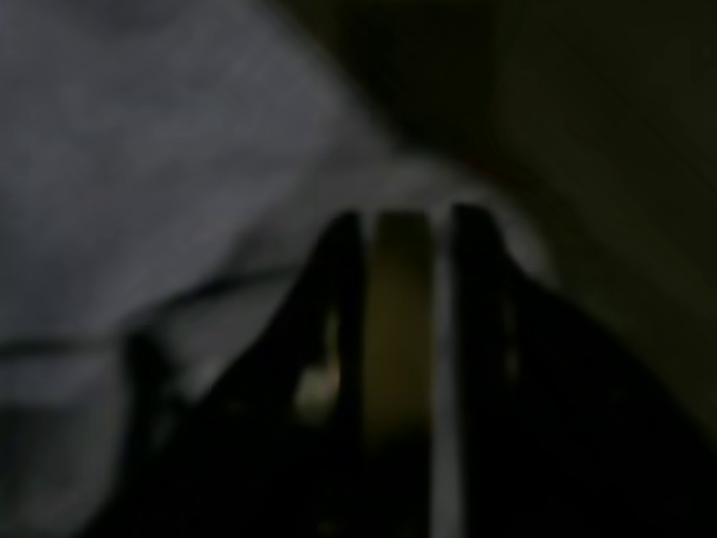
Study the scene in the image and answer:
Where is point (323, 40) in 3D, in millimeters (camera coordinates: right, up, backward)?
(-7, 50, -201)

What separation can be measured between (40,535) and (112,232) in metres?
0.06

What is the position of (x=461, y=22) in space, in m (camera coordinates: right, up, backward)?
(0.024, 0.057, -0.211)

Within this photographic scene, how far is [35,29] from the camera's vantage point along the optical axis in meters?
0.18

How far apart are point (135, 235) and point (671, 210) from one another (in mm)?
131

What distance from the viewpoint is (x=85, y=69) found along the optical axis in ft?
0.61

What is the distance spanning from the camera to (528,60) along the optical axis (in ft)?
0.71

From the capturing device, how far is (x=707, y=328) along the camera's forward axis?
0.23m

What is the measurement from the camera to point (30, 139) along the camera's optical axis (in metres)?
0.18

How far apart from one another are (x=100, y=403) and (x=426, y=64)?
102mm

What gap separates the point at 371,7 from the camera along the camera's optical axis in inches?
8.06

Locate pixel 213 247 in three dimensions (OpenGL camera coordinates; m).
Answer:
(-0.030, 0.004, -0.192)

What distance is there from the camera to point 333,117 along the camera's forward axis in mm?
197

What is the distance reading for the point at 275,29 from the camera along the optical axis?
0.632 feet

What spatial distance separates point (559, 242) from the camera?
21.9cm

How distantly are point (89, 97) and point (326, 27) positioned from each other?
52 millimetres
